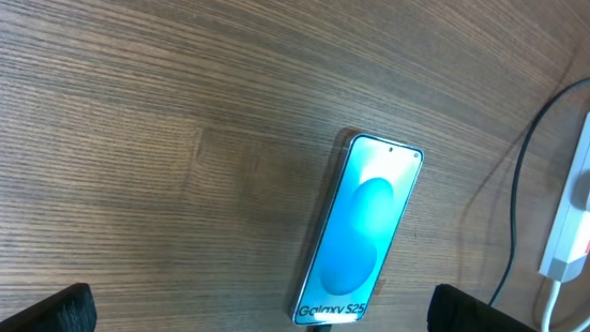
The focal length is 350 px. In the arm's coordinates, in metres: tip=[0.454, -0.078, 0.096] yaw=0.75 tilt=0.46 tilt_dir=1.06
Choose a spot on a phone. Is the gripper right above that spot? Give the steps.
Phone: at (380, 164)
Spot straight below the gripper: (178, 185)
Error right in the image ≈ 0.133 m
Error up in the image ≈ 0.000 m
Image right, in the arm's axes = (cos(yaw), sin(yaw)) = (cos(0.75), sin(0.75)) = (0.732, 0.682)
Image up, in the arm's axes = (-sin(yaw), cos(yaw)) = (-0.682, 0.732)
Move = error right × image right + error up × image up = 0.133 × (0.732, 0.682) + 0.000 × (-0.682, 0.732) = (0.097, 0.091) m
New position = tip + move = (0.454, -0.078) + (0.097, 0.091) = (0.551, 0.013) m
Length of the move = √(0.097² + 0.091²) = 0.133 m
Lined up (within 0.02 m)? 0.133 ≥ 0.02, so no
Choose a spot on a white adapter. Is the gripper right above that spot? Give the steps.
White adapter: at (583, 205)
Spot straight below the gripper: (178, 185)
Error right in the image ≈ 0.421 m
Error up in the image ≈ -0.074 m
Image right, in the arm's axes = (cos(yaw), sin(yaw)) = (cos(0.75), sin(0.75)) = (0.732, 0.682)
Image up, in the arm's axes = (-sin(yaw), cos(yaw)) = (-0.682, 0.732)
Move = error right × image right + error up × image up = 0.421 × (0.732, 0.682) + (-0.074) × (-0.682, 0.732) = (0.359, 0.233) m
New position = tip + move = (0.454, -0.078) + (0.359, 0.233) = (0.813, 0.155) m
Length of the move = √(0.359² + 0.233²) = 0.428 m
Lined up (within 0.02 m)? 0.428 ≥ 0.02, so no
